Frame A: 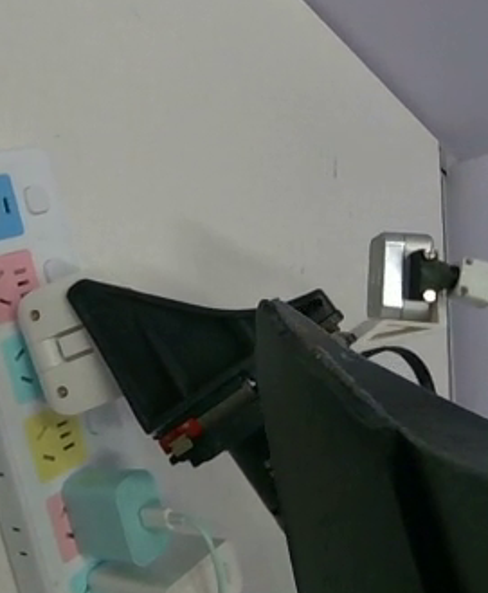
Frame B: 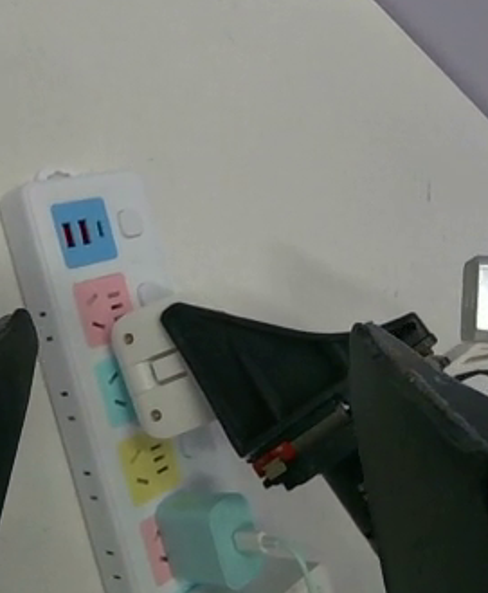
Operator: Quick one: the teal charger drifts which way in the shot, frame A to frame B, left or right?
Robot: right
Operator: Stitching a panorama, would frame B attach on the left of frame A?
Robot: yes
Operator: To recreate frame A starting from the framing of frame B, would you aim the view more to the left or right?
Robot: right
